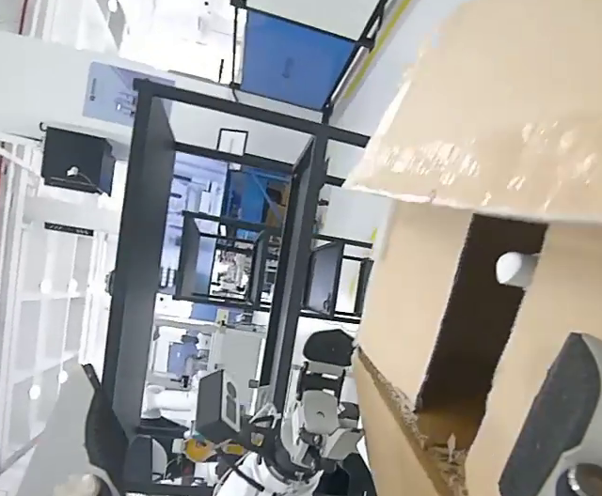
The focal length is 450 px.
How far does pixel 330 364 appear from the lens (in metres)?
0.459

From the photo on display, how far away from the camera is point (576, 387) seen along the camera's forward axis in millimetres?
75

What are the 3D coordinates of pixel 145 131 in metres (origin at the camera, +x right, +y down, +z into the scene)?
(-0.290, -0.202, 0.890)

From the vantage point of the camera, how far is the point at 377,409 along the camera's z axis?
0.949 feet

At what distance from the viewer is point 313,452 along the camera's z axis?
0.428 meters

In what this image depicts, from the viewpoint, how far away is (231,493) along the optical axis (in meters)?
0.510

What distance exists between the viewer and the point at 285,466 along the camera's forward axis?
447 mm

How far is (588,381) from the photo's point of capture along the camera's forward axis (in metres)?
0.073

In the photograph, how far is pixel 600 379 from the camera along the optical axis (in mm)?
71

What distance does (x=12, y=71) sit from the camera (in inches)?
153.72

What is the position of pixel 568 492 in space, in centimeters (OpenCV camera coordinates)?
(4.0, 3.7, 6.0)
